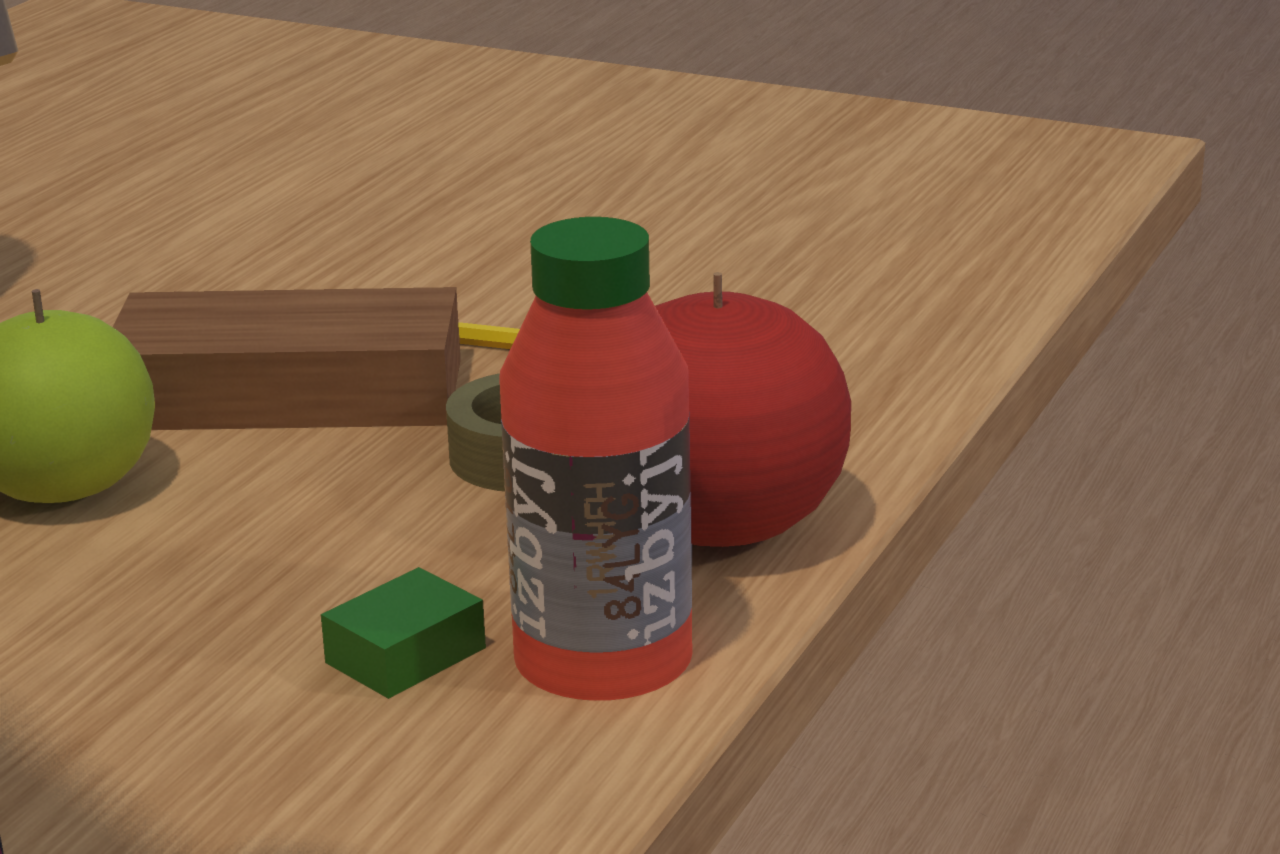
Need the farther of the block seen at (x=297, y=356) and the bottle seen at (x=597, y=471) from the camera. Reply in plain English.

The block is the farther one.

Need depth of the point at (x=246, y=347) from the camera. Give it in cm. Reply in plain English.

The camera is 78.7 centimetres from the point at (x=246, y=347).

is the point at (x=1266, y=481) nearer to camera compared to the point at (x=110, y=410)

no

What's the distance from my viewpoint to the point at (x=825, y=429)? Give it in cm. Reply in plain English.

Around 68.8 centimetres.

